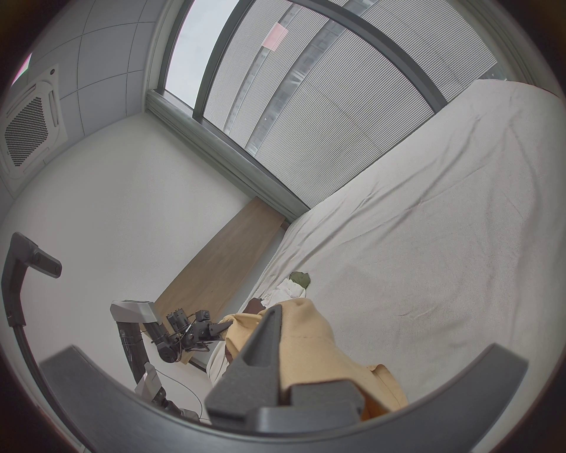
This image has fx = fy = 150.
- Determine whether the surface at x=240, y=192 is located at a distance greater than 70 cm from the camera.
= Yes.
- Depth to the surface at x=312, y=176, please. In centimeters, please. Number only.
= 130.8
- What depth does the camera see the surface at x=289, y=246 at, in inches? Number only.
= 43.8
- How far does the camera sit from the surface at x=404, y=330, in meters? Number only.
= 0.196
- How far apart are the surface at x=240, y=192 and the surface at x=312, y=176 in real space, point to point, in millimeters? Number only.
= 768
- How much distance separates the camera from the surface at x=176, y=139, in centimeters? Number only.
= 140.5
